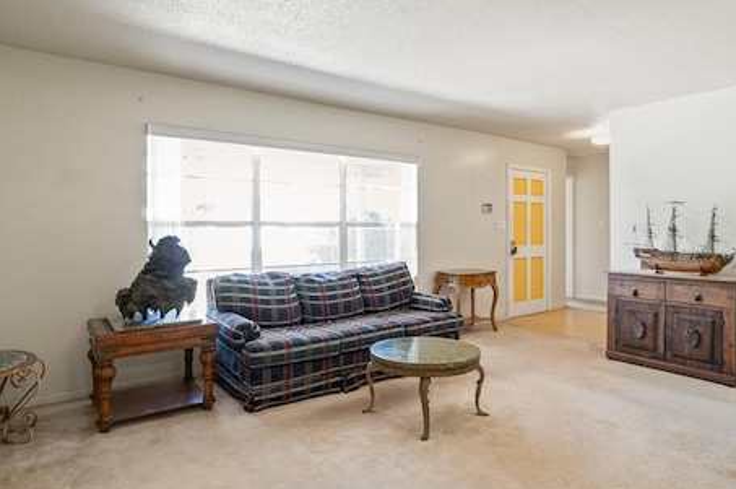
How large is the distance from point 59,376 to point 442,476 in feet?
9.06

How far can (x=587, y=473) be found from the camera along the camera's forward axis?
2.33 meters

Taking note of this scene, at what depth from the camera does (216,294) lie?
12.1 ft

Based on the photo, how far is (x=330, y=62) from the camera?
341 cm

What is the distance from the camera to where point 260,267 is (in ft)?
13.8

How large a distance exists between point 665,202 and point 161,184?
15.7 feet

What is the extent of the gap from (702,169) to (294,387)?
14.0ft

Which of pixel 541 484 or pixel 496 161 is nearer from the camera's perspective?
pixel 541 484

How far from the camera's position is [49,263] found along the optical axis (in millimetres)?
3226

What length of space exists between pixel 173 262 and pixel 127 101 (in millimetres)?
1390

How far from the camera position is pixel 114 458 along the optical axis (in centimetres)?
248

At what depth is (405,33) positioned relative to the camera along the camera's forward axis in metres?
2.91

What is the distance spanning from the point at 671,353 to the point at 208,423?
12.4ft

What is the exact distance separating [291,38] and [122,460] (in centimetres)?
270

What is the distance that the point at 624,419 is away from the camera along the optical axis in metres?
2.99

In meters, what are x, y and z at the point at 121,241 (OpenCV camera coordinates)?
(-1.91, -0.03, 3.49)

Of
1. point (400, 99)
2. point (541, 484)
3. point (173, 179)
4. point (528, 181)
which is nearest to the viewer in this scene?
point (541, 484)

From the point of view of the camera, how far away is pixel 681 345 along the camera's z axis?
3.92 metres

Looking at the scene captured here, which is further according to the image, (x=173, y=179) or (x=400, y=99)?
(x=400, y=99)

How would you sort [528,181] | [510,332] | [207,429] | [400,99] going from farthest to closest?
[528,181]
[510,332]
[400,99]
[207,429]

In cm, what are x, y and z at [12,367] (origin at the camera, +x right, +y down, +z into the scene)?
(-197, 68, 251)

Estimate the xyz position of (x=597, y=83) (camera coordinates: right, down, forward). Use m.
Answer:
(2.01, -1.42, 3.98)

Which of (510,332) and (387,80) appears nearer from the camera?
(387,80)
